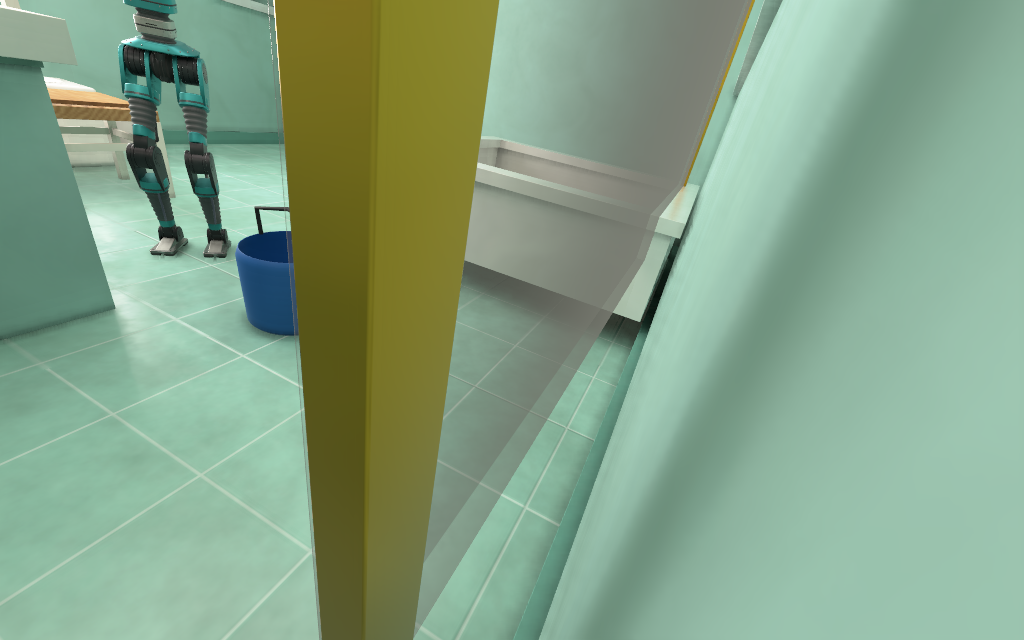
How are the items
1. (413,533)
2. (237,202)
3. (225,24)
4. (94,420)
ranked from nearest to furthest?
(413,533), (94,420), (237,202), (225,24)

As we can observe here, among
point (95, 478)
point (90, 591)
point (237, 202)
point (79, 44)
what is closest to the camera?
point (90, 591)

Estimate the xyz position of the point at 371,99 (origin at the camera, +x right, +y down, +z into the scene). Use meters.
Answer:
(-0.036, -0.056, 0.104)

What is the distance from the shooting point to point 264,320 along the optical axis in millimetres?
1496

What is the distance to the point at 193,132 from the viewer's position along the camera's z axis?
1.750 meters

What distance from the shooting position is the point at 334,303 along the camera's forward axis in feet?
0.452

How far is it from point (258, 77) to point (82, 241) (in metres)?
3.983

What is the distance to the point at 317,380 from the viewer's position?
15.8 centimetres

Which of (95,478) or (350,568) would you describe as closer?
(350,568)

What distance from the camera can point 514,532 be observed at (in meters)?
1.007

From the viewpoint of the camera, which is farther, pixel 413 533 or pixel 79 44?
pixel 79 44

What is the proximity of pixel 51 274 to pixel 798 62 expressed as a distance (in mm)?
1963

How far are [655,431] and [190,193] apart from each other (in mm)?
3480

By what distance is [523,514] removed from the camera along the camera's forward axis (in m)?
1.056

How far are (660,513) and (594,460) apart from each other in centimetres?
104.7

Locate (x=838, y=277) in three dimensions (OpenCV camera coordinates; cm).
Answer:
(5.0, -0.7, 6.3)

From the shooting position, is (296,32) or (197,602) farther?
(197,602)

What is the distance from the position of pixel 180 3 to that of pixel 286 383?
4.287m

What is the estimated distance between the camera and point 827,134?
101 millimetres

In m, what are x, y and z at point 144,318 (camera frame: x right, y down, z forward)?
(-1.336, -0.005, 1.476)

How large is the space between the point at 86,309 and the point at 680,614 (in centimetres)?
202.8

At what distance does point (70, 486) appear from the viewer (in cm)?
90.8

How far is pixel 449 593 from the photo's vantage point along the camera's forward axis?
85.8cm
